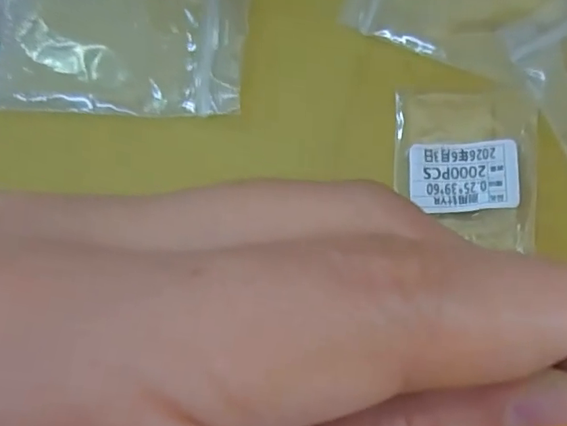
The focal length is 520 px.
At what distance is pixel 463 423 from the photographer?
0.06m

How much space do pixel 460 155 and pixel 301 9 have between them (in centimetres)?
6.6

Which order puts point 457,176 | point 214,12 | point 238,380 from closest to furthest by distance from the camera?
1. point 238,380
2. point 457,176
3. point 214,12

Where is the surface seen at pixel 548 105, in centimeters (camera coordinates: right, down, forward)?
(7.5, -3.0, 14.4)

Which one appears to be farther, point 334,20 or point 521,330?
point 334,20

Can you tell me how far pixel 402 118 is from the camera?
0.15 metres

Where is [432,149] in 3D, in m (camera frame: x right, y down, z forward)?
(0.043, -0.018, 0.148)

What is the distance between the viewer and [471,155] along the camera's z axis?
146mm

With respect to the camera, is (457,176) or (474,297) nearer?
(474,297)

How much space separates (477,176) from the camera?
14.4 centimetres

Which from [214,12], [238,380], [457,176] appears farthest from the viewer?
[214,12]

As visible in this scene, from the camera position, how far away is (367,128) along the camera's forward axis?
0.16 meters

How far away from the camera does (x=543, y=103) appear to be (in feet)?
0.47

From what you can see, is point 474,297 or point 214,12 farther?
point 214,12

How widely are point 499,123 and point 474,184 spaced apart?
1.9cm

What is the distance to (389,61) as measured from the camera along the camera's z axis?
0.524 ft

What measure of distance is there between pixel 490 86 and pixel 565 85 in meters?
0.02

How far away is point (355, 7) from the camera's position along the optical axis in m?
0.16

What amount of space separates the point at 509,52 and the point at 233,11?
0.271ft

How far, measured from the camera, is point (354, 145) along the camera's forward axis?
15.7 centimetres

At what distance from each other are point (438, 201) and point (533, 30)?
0.06m

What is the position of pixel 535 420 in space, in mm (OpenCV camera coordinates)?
(32, 26, 61)
